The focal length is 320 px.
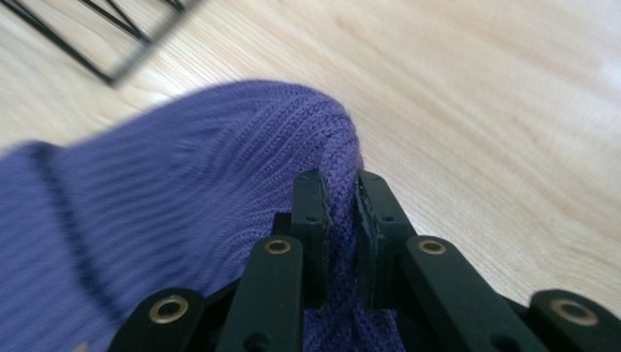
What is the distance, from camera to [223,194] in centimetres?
16.1

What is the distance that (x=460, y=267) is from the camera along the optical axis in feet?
0.209

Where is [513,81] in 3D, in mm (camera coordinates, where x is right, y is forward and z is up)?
(116, 179, 54)

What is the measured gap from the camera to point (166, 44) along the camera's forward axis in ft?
0.643

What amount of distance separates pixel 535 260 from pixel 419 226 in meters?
0.056

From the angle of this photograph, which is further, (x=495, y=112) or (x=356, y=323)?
(x=495, y=112)

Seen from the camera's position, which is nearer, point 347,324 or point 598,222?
point 347,324

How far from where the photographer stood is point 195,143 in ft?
0.541

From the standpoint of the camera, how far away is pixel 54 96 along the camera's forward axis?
0.190m

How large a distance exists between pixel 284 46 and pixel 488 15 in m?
0.125

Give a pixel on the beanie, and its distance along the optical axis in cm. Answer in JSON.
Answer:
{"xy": [221, 220], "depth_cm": 15.8}

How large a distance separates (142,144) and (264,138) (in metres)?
0.076

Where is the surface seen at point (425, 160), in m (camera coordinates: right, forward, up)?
(0.062, 0.168, 0.009)

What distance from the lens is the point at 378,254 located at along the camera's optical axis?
0.077 metres

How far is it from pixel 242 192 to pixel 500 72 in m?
0.159

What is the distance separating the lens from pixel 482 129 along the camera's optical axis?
6.76 inches

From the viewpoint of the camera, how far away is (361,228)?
0.090 meters

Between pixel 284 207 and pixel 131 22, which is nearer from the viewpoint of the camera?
pixel 284 207
